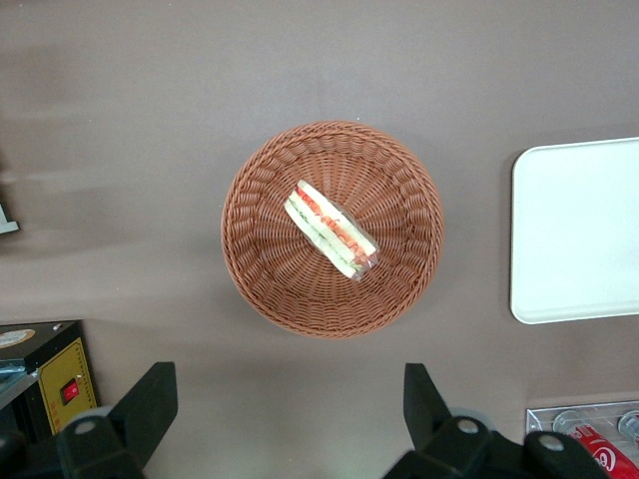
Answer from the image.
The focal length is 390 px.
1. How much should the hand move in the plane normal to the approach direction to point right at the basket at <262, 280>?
72 millimetres left, then 64 millimetres down
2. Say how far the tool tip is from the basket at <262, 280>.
roughly 398 millimetres
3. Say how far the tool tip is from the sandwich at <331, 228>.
roughly 316 millimetres
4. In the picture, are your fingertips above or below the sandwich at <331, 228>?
below
